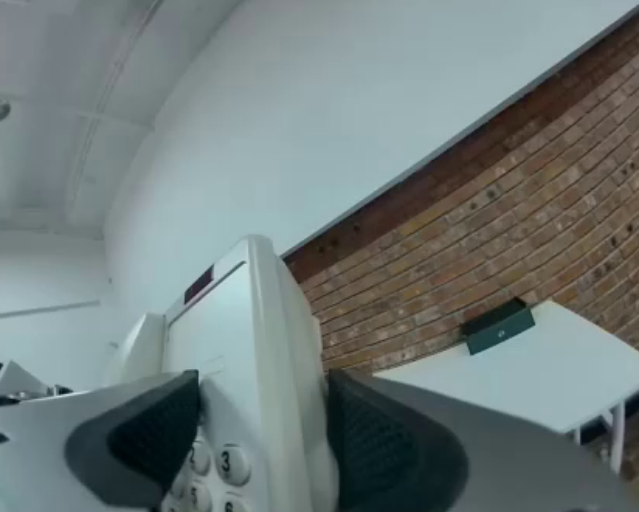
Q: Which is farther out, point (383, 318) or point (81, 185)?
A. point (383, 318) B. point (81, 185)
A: B
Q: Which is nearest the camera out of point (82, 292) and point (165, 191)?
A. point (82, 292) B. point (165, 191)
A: B
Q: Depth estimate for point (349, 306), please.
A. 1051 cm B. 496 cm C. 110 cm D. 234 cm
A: C
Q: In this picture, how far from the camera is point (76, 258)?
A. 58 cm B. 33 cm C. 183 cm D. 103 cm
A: C
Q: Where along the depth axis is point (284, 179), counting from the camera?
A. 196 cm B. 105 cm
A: B
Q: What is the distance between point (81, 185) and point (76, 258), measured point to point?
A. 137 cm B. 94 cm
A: B
